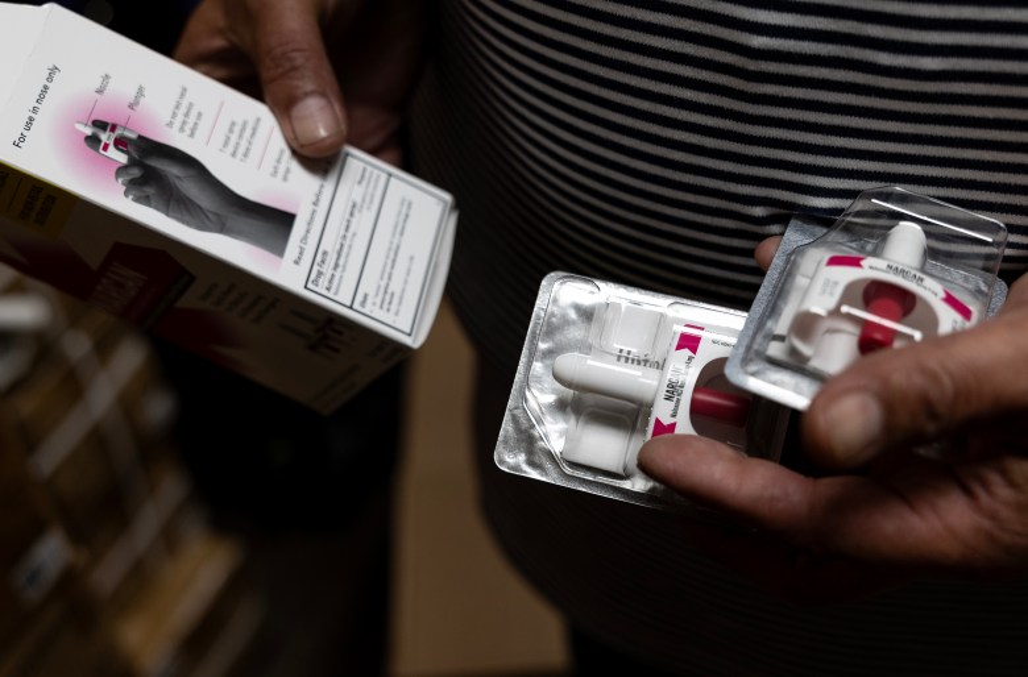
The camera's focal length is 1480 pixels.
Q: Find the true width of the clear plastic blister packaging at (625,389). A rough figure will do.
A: 3 inches
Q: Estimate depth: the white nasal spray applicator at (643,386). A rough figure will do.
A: 18 inches
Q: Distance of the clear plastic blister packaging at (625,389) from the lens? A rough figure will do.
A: 18 inches
